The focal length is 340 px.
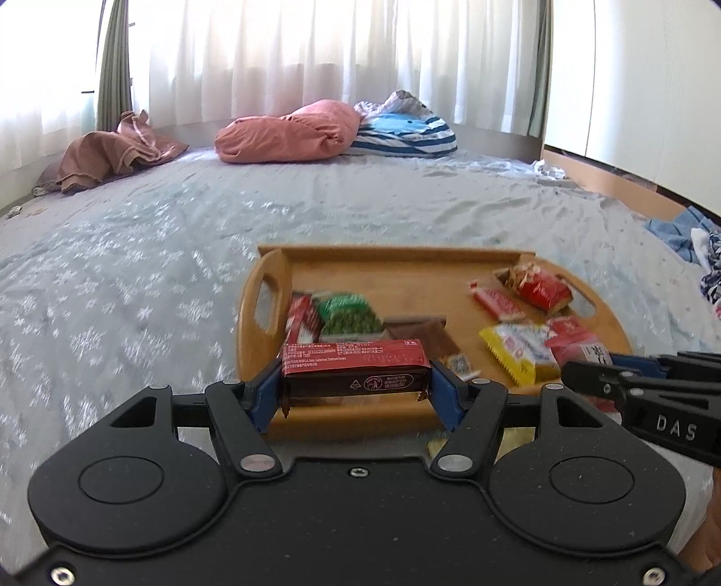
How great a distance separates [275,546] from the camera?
0.039m

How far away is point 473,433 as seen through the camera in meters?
0.071

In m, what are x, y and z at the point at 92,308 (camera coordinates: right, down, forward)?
(-0.293, 0.027, 0.282)

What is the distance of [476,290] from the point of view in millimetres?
350

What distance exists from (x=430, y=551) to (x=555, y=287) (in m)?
0.352

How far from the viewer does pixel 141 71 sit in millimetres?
1197

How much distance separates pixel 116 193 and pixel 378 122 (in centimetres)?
102.8

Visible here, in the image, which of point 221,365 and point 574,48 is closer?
point 221,365

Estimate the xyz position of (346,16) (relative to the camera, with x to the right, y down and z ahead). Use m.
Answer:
(-0.066, -1.303, 1.261)

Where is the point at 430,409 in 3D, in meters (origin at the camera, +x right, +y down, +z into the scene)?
(0.043, 0.076, 0.193)

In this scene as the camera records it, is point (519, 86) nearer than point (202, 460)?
No

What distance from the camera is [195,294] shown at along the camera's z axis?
0.319m

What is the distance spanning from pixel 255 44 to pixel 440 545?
1803mm

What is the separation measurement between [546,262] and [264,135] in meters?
0.950

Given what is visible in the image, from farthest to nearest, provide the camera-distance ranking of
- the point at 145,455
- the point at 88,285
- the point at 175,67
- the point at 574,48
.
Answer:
the point at 175,67, the point at 574,48, the point at 88,285, the point at 145,455

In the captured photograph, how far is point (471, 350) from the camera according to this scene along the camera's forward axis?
0.272 m

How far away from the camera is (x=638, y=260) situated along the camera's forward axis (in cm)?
51.3

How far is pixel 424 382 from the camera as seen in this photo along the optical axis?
0.135m

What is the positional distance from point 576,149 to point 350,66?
1144 mm

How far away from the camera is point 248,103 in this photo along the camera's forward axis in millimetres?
1422

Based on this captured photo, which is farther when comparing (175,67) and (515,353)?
(175,67)

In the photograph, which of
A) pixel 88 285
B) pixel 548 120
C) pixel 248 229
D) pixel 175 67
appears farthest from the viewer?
pixel 548 120

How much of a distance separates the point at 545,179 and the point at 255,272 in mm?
1181
